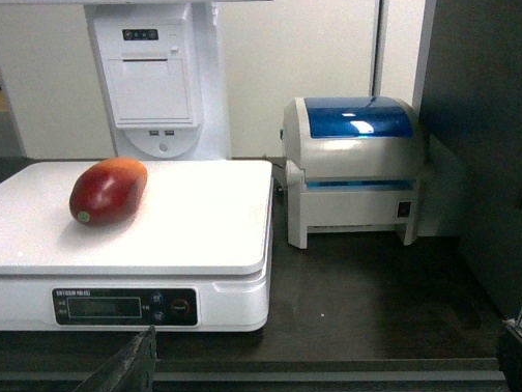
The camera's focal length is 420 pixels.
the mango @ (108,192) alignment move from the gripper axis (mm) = left: 179 / down: 83
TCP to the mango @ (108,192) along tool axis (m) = 0.292
